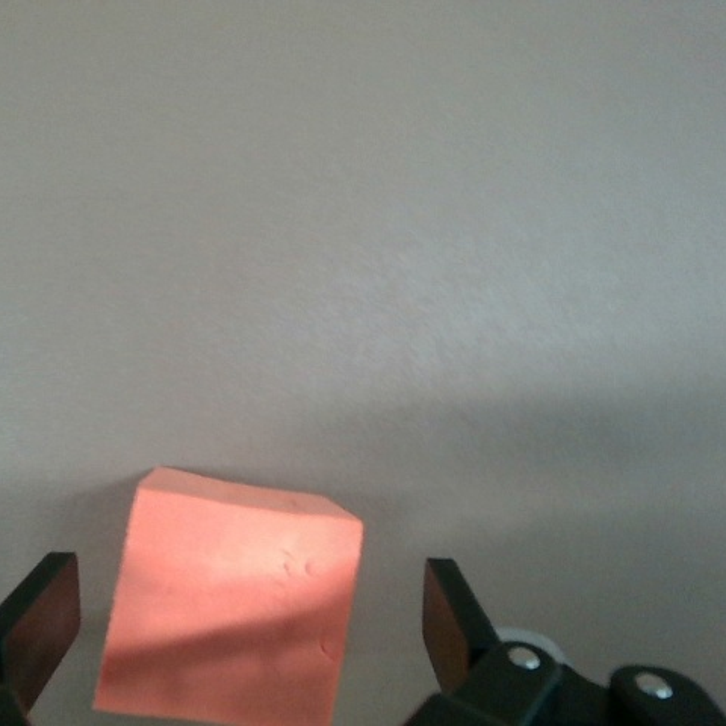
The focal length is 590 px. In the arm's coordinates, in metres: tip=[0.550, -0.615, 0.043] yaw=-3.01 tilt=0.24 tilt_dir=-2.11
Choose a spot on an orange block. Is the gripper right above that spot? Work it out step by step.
Orange block: pixel (235, 586)
Where the gripper would land: (252, 591)
Error right in the picture ~ -0.006 m
Error up in the picture ~ 0.006 m
Picture right, in the arm's axes = (cos(yaw), sin(yaw)) = (cos(-3.01), sin(-3.01)) = (-0.991, -0.131)
Picture up, in the arm's axes = (-sin(yaw), cos(yaw)) = (0.131, -0.991)
Move = error right * picture right + error up * picture up = -0.006 * (-0.991, -0.131) + 0.006 * (0.131, -0.991) = (0.007, -0.005) m
Goal = tip + move = (0.550, -0.615) + (0.007, -0.005) = (0.557, -0.620) m
Distance to move = sqrt(0.007**2 + (-0.005)**2) = 0.009 m
Lined up (within 0.02 m)? 0.009 < 0.02, so yes
